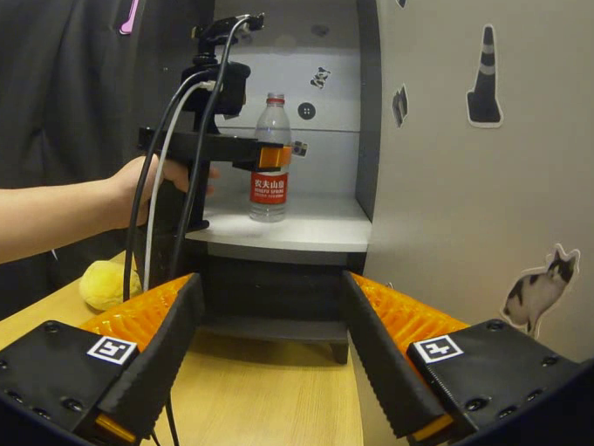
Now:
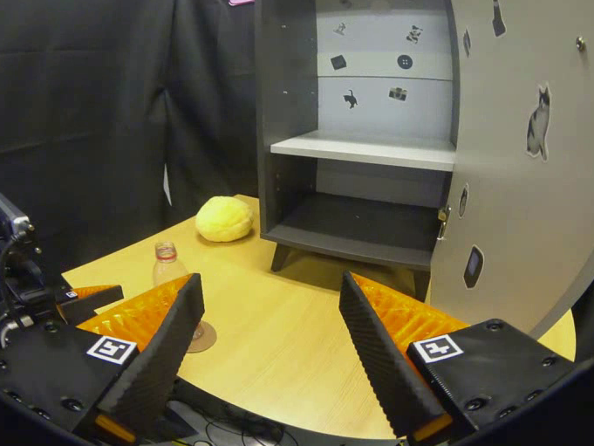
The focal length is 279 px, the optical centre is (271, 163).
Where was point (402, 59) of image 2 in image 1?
[303, 108]
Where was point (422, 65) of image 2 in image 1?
[326, 114]
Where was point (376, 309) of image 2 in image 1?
on the gripper
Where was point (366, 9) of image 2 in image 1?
[268, 46]
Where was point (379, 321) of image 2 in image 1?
on the gripper
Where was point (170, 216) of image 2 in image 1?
[56, 279]
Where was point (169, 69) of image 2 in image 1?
[47, 106]
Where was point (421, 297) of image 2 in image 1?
[343, 362]
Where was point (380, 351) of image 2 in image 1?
on the gripper
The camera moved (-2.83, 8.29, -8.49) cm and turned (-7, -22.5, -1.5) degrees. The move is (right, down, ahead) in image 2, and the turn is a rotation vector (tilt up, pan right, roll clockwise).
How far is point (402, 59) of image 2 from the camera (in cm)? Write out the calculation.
Match in image 1: (303, 108)
Lens distortion: too large to triangulate
Estimated depth: about 53.2 cm
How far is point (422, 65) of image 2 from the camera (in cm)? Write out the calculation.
Match in image 1: (326, 114)
Lens distortion: too large to triangulate
Estimated depth: about 51.2 cm
